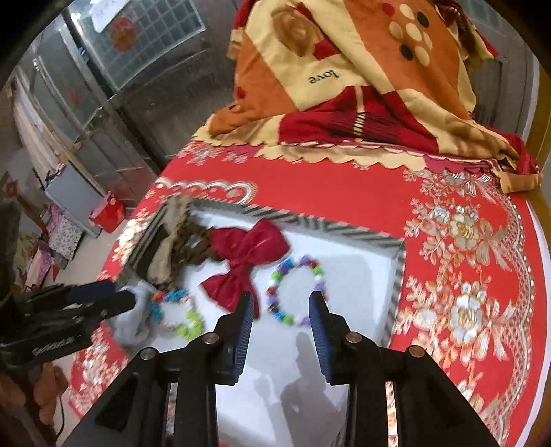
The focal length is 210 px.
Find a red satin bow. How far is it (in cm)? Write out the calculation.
Pixel: (261, 246)
Endpoints: (220, 305), (259, 220)
Size in pixels = sqrt((259 - 220)^2 + (305 - 220)^2) = 94 px
Actual size: about 10.0 cm
Depth = focal length * actual size / size in pixels = 210 * 10.0 / 94 = 22.3 cm
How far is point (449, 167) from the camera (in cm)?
23.1
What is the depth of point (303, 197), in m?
0.28
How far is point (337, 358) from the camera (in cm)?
7.0
